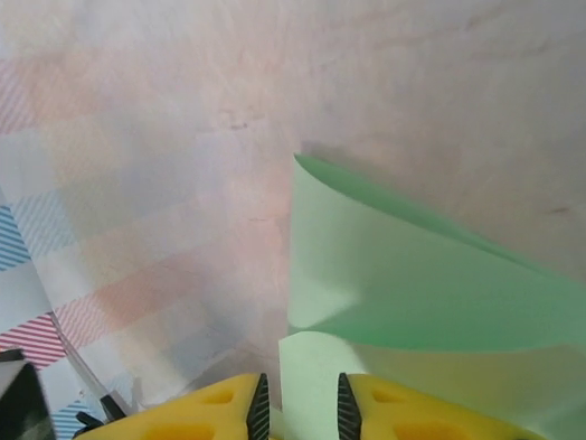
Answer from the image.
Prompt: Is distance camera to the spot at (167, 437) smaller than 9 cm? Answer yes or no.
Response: yes

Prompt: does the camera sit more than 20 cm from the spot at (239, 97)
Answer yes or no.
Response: no

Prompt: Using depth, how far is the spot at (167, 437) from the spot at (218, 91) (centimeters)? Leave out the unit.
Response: 8.7

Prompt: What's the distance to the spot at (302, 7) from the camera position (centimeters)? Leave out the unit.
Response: 8.9

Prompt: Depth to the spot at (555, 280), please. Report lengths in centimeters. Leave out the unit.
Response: 7.1

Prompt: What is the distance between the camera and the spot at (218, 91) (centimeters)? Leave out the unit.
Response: 12.1

